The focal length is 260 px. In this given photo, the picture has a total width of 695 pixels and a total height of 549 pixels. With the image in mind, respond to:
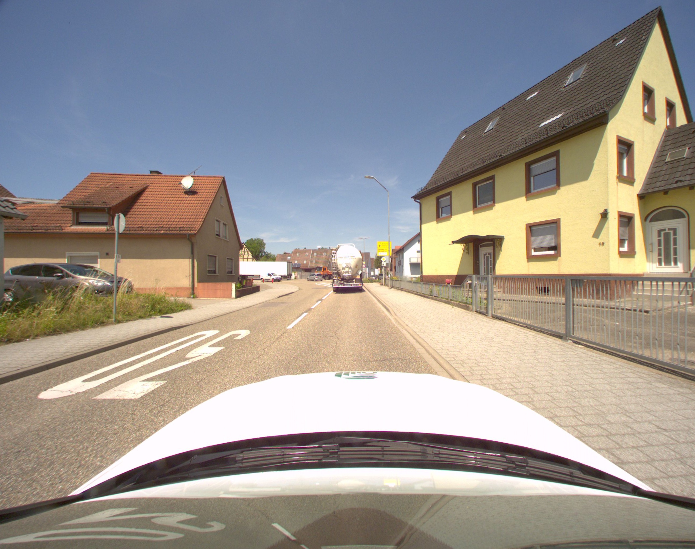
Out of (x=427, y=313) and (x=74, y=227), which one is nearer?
(x=427, y=313)

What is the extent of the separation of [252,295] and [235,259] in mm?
5884

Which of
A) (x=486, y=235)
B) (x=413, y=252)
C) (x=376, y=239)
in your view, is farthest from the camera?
(x=413, y=252)

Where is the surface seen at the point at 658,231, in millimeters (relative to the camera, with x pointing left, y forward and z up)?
(-12202, 10350, 1631)

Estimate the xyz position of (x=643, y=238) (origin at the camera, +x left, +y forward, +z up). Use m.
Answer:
(-11.88, 10.59, 1.37)

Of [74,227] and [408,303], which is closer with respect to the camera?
[408,303]

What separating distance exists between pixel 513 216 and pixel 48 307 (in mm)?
17257

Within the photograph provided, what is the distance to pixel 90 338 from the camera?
6039 mm

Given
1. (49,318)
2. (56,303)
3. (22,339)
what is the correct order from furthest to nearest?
(56,303) > (49,318) > (22,339)

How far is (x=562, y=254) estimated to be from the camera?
35.4 ft

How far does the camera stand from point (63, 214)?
643 inches

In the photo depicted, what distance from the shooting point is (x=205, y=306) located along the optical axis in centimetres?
1289

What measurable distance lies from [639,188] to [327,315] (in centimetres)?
1346

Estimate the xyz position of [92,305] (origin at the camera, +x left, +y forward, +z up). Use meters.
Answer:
(7.82, 7.84, -0.98)

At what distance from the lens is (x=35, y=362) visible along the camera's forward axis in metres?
4.44

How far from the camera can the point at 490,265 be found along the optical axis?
1410cm

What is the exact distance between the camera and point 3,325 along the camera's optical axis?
5.66 metres

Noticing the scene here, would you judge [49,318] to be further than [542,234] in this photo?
No

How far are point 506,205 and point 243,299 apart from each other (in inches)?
621

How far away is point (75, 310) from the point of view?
285 inches

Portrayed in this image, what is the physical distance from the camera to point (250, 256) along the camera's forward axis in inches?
2491

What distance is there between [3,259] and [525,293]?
1307 centimetres

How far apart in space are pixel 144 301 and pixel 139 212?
10781 mm
